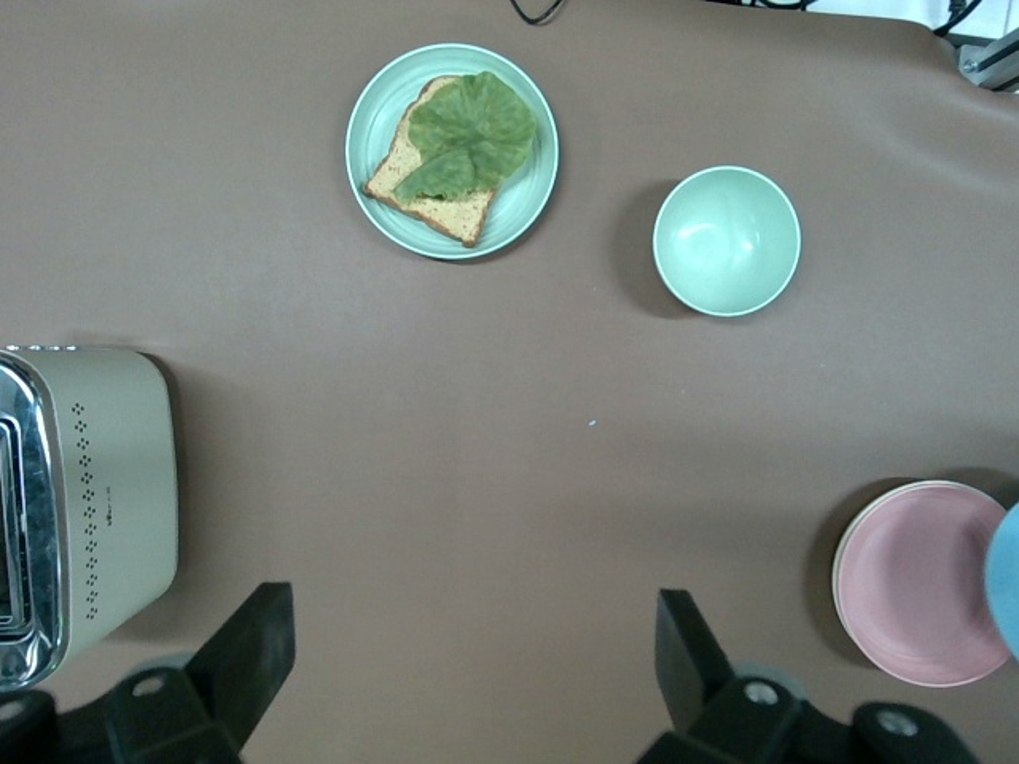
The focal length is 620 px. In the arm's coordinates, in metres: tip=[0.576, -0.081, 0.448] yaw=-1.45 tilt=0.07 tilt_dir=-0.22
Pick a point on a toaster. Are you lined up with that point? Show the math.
Toaster: at (81, 495)
Spot straight below the gripper: (494, 442)
Offset right in the picture ≈ -0.310 m
Offset up in the picture ≈ -0.019 m
Picture right, in the arm's axes = (cos(yaw), sin(yaw)) = (cos(-1.45), sin(-1.45)) = (0.121, -0.993)
Picture up, in the arm's axes = (-sin(yaw), cos(yaw)) = (0.993, 0.121)
Move = offset right × picture right + offset up × picture up = -0.310 × (0.121, -0.993) + (-0.019) × (0.993, 0.121) = (-0.056, 0.306) m
Goal = tip + move = (0.576, -0.081) + (-0.056, 0.306) = (0.520, 0.225) m
Distance to move = √((-0.056)² + 0.306²) = 0.311 m
Lined up (within 0.02 m)? 0.311 ≥ 0.02, so no
